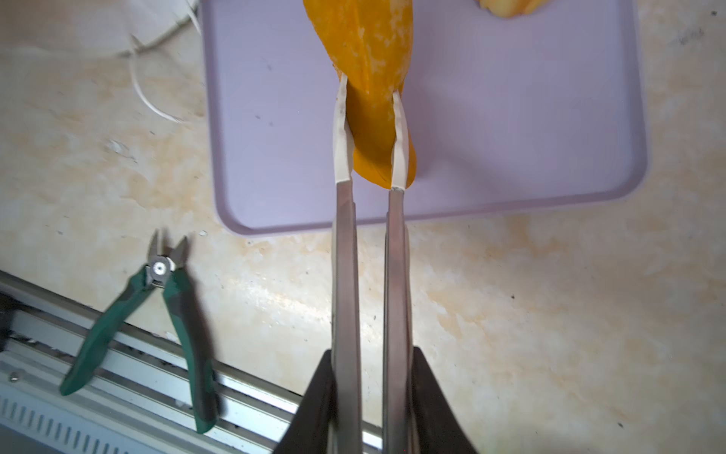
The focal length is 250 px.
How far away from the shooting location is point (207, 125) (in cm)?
25.1

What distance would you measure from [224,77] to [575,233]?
1.161 ft

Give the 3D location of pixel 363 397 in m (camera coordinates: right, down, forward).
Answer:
(-0.001, 0.045, 0.070)

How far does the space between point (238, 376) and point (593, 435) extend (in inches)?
12.83

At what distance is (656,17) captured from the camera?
0.220 meters

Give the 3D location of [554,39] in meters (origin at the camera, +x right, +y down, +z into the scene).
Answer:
(0.165, -0.152, 0.224)

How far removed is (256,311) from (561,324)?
10.99 inches

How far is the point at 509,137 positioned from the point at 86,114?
0.420 metres

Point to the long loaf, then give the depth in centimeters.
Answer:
(365, 35), 11.6 centimeters

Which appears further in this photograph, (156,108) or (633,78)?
(156,108)

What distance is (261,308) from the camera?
0.806 ft

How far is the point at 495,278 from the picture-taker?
229 millimetres

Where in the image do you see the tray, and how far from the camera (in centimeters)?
(511, 117), 22.7 centimeters

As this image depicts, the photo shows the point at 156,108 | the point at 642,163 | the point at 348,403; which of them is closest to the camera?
the point at 348,403

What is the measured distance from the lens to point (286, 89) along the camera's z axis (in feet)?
0.796

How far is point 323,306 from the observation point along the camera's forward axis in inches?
9.48

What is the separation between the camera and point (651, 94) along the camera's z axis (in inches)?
8.66

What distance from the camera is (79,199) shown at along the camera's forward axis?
262mm

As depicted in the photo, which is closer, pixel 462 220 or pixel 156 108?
pixel 462 220
